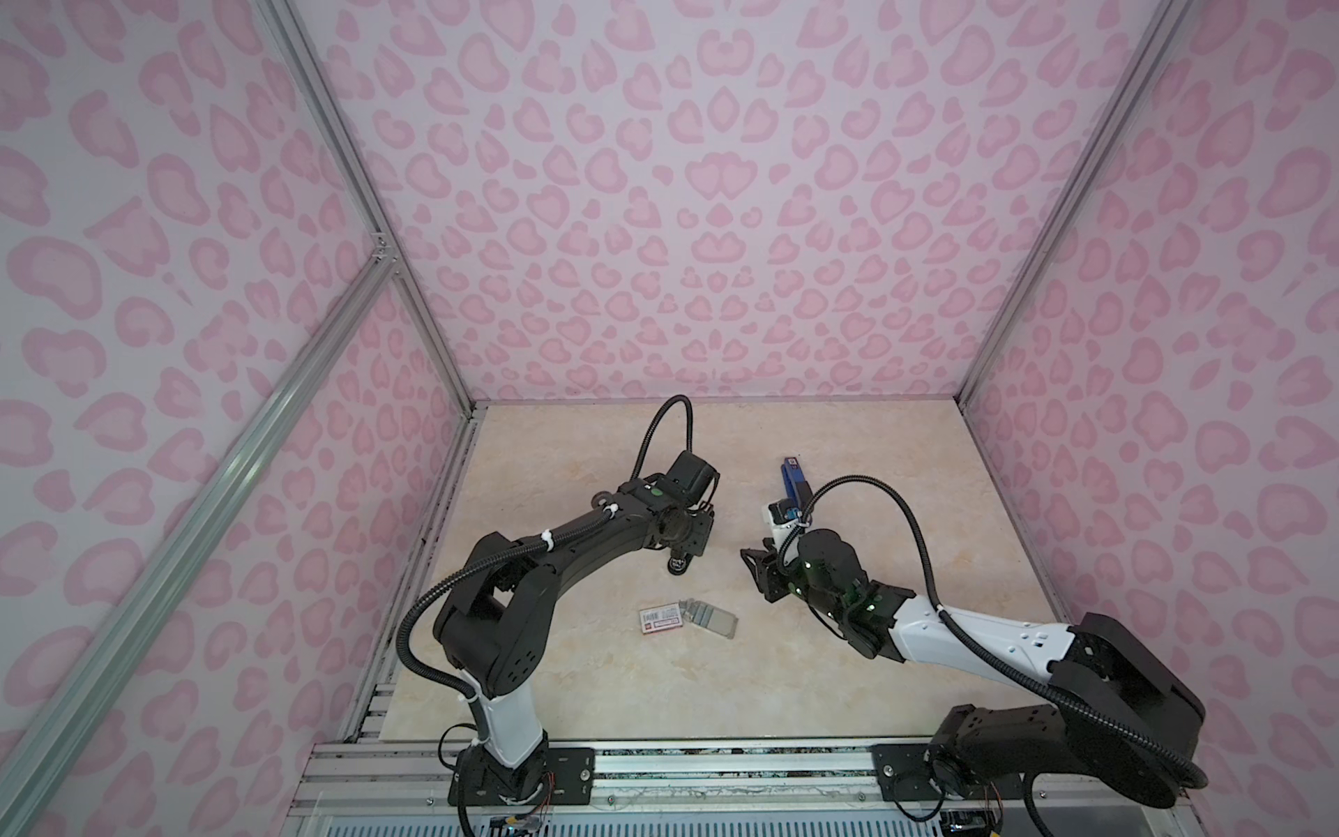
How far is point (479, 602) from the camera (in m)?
0.498
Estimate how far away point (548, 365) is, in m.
1.178
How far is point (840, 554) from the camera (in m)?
0.637
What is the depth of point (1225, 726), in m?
0.683
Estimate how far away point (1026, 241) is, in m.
0.972
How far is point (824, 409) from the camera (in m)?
1.227
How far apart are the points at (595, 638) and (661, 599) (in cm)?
12.8
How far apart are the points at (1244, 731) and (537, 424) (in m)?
1.249
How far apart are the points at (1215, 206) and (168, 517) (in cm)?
132.1
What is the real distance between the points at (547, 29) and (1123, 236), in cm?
92.7
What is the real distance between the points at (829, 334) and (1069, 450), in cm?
49.8
